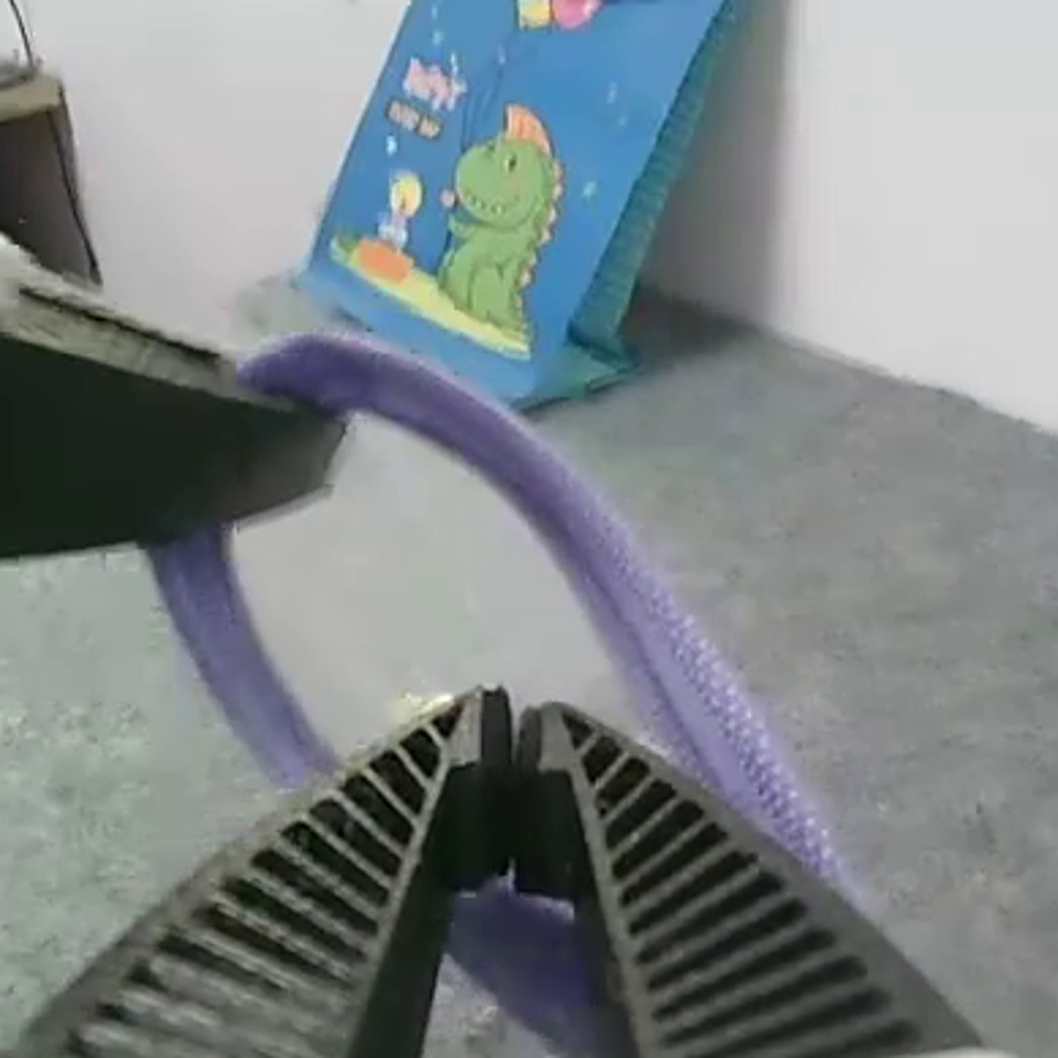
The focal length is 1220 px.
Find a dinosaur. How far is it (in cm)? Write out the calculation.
Location: (509, 172)
Opposite edges: (472, 313), (525, 110)
Apparent span = sqrt((525 - 472)^2 + (313 - 110)^2) = 210 px
Actual span: about 9.8 cm
Distance = focal length * actual span / apparent span = 1220 * 9.8 / 210 = 56.9 cm
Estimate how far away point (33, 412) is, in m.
0.14
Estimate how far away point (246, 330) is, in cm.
64.4
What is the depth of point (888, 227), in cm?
55.3
